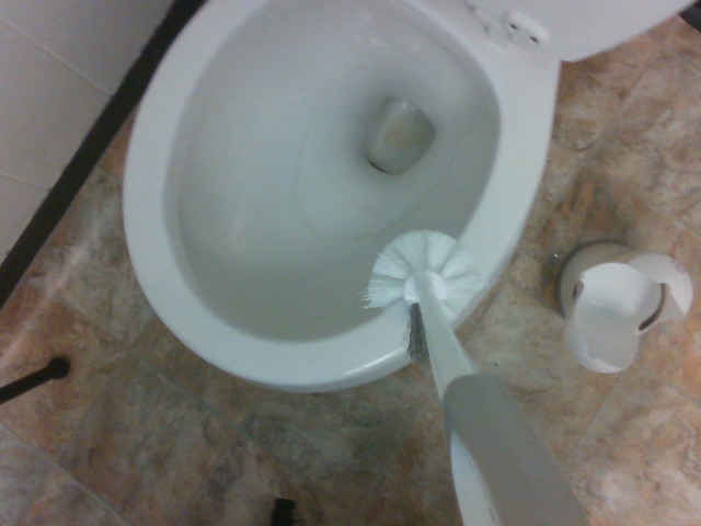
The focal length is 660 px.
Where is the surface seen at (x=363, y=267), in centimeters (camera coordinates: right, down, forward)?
(1.1, 1.2, 69.8)

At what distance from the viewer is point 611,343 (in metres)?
0.76

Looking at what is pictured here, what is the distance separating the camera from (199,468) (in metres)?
0.95

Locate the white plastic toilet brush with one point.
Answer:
[429, 277]

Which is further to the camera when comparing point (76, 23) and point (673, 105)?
point (673, 105)

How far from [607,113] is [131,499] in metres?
0.86

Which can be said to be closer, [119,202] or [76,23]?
[76,23]

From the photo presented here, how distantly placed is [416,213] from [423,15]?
0.21 metres

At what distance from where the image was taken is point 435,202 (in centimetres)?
72.6

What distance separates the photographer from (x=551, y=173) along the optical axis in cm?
92.9

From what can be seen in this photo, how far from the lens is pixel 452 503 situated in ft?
3.00

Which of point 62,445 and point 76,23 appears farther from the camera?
point 62,445

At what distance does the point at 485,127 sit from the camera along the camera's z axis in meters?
0.65

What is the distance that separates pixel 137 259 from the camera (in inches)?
23.56

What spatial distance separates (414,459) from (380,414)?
0.249ft

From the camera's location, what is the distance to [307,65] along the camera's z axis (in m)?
0.72

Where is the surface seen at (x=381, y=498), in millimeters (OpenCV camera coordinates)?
(40, 333, 923)

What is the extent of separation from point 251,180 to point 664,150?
57.1cm
